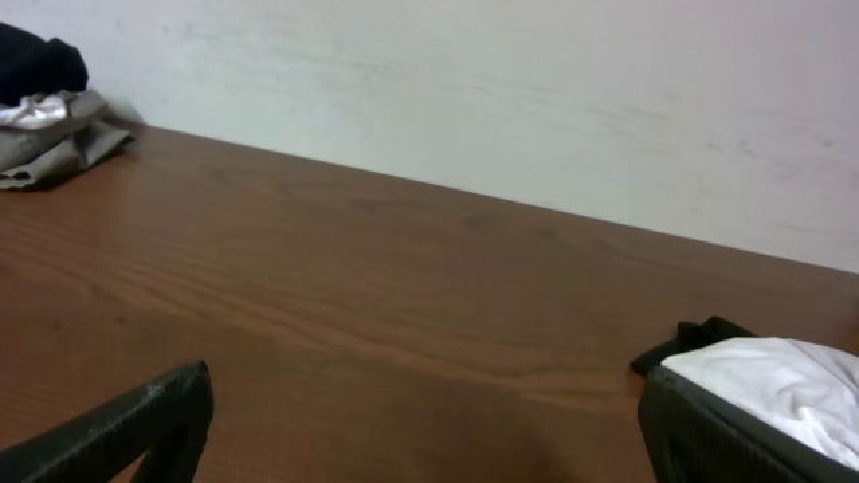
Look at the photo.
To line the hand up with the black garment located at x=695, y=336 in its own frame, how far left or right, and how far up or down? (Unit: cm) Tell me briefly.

Move the gripper 23.0cm to the right and 15.8cm down.

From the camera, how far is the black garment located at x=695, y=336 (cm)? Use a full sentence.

In this image, the depth of the black garment located at x=695, y=336 is roughly 37.1cm.

